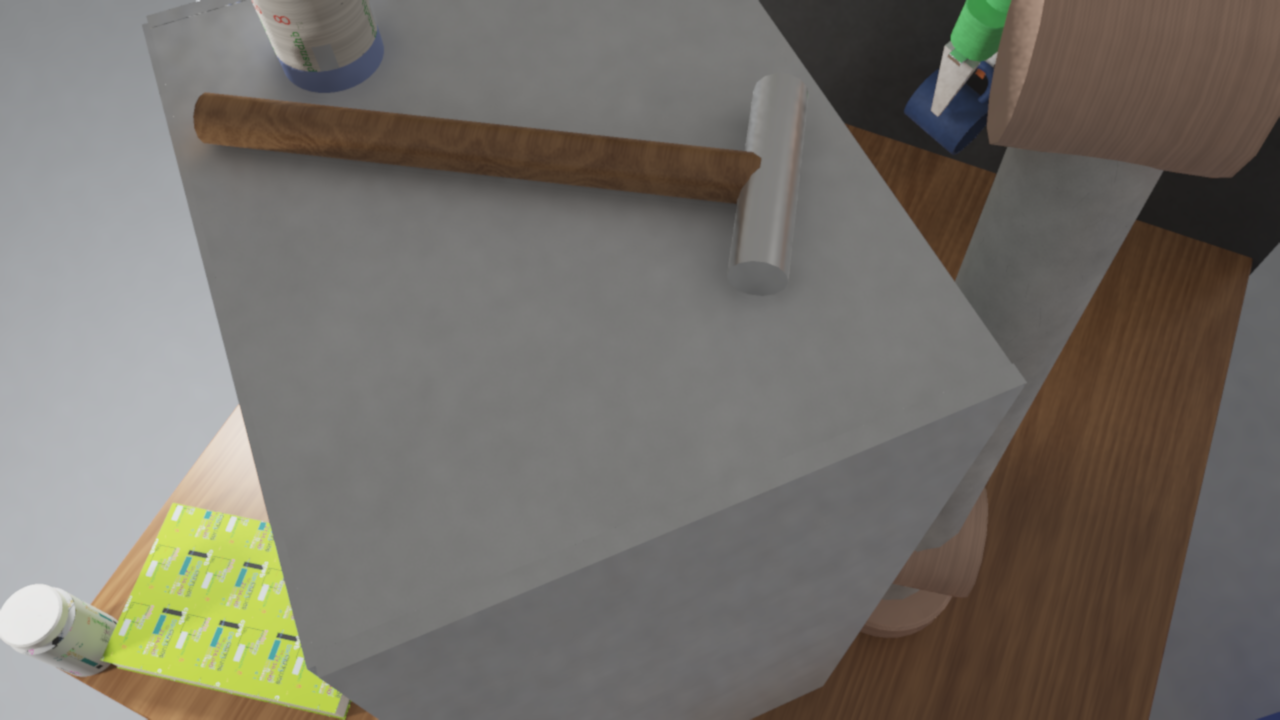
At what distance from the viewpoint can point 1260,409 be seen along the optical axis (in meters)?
1.879

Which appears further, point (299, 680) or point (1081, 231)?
point (299, 680)

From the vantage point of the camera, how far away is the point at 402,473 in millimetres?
414

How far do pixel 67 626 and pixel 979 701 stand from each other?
33.93 inches

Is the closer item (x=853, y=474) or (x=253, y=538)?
(x=853, y=474)

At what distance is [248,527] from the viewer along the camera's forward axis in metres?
1.042

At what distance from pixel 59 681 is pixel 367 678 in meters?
1.608

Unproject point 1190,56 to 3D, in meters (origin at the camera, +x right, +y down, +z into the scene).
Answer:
(0.252, -0.139, 0.461)

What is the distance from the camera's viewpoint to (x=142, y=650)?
982mm

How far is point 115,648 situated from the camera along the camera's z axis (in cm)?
98.4

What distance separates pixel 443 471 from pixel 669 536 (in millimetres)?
97

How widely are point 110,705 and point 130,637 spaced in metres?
0.831

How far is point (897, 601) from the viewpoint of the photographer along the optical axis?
988mm

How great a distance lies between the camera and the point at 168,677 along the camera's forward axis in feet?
3.278

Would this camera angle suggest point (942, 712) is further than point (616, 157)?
Yes

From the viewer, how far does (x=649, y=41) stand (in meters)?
0.530

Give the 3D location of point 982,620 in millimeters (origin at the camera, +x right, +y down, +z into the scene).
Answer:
(345, 262, 1012)
